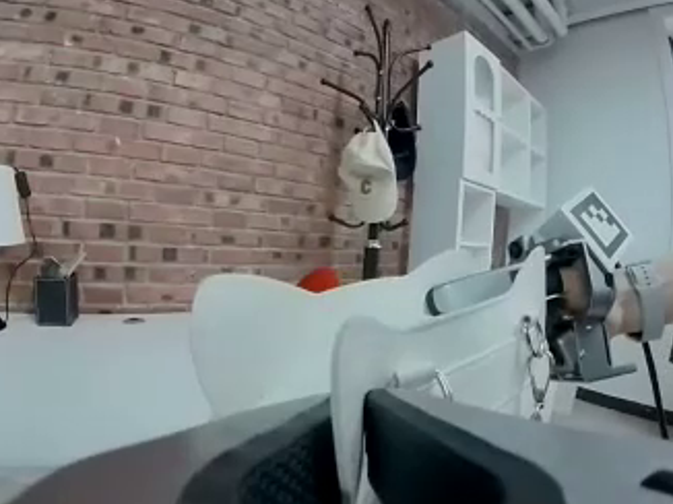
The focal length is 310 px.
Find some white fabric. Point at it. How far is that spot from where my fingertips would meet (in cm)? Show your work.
Where the fingertips would meet: pixel (375, 384), depth ≈ 11.0 cm
White fabric: pixel (366, 170), depth ≈ 87.8 cm
Ahead = object depth - fingertip depth = 87.8 - 11.0 = 76.8 cm
Right of the fingertips ≈ 2.6 cm
Down from the fingertips ≈ -25.5 cm
Distance = √(ahead² + right² + down²) = √(76.8² + 2.6² + (-25.5)²) = 81.0 cm
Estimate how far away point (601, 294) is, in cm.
20.1
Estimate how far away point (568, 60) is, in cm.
183.4
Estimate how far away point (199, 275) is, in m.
0.908
